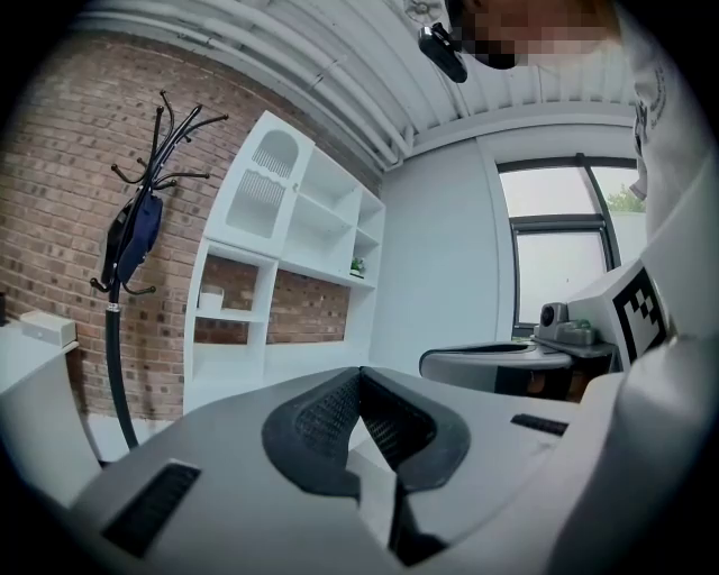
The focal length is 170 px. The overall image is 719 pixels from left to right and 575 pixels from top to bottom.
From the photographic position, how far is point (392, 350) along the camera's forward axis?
4.294 feet

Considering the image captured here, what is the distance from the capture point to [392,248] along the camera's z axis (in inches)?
59.35

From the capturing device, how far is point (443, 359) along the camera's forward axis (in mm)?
112

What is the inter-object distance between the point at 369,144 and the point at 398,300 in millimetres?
1455

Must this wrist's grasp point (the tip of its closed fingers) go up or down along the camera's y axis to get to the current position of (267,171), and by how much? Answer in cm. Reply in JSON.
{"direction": "up", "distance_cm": 52.4}

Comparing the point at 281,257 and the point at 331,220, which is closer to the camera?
the point at 281,257

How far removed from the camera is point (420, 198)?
4.682 ft

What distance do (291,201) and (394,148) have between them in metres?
1.329

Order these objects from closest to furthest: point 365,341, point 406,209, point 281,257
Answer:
point 281,257
point 365,341
point 406,209

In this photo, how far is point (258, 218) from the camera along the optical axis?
0.588m

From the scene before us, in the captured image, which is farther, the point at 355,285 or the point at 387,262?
the point at 387,262

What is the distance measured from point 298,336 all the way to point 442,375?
109.9cm

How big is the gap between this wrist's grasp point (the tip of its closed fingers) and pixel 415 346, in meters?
1.245

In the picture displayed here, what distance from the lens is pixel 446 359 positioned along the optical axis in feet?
0.362

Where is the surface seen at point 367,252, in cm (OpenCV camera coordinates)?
(6.7, -23.7, 125.9)

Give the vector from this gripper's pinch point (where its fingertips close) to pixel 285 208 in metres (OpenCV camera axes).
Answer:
(-0.320, -0.376, 0.552)

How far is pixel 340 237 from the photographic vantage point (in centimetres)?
106.0

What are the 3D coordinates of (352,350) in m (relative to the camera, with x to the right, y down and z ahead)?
(-0.050, 0.502, 1.221)

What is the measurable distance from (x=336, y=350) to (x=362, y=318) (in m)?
0.309

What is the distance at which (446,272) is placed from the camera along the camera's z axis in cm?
117.7

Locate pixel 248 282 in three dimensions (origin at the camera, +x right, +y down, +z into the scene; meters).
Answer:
(-0.596, -0.007, 0.832)

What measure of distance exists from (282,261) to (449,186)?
146.1 centimetres

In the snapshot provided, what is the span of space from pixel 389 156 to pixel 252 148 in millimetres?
1312

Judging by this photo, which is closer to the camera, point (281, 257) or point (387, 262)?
point (281, 257)

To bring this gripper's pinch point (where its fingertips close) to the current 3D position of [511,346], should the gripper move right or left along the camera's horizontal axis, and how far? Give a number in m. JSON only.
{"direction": "right", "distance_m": 0.135}

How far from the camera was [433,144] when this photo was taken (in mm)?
1337

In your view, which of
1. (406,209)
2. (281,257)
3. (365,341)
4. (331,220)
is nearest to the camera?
(281,257)
